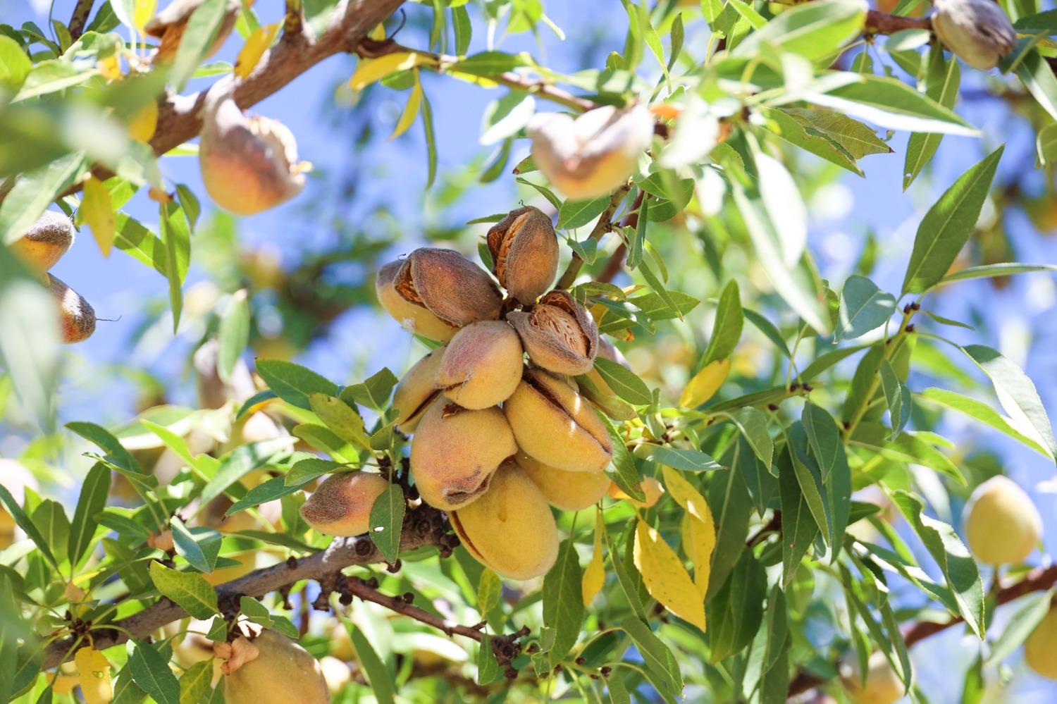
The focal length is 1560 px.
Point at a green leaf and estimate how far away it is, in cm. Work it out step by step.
Location: (891, 106)
Edge pixels: (805, 95), (978, 133)
Span in the image = sqrt((978 - 805)^2 + (133 - 95)^2) = 177 px
True span: about 5.1 cm
Depth = focal length * true span / span in the image = 1560 * 5.1 / 177 = 44.9 cm
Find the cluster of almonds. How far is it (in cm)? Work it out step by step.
Location: (492, 401)
Edge pixels: (479, 559), (514, 211)
Span in the image = sqrt((514 - 479)^2 + (559 - 211)^2) = 350 px
True span: about 11.8 cm
Depth = focal length * true span / span in the image = 1560 * 11.8 / 350 = 52.6 cm
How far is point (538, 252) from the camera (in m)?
0.525
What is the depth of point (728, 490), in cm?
59.5
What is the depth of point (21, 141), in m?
0.372
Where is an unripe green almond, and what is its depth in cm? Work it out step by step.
Location: (590, 148)
Edge pixels: (533, 158), (652, 137)
Span in the image = sqrt((652 - 533)^2 + (158 - 137)^2) = 121 px
True span: about 3.4 cm
Depth = focal length * true span / span in the image = 1560 * 3.4 / 121 = 43.8 cm
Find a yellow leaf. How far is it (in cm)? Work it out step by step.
Location: (693, 526)
Edge pixels: (670, 467), (707, 592)
Span in the image = sqrt((707 - 670)^2 + (592 - 467)^2) = 130 px
True span: about 4.6 cm
Depth = focal length * true span / span in the image = 1560 * 4.6 / 130 = 55.2 cm
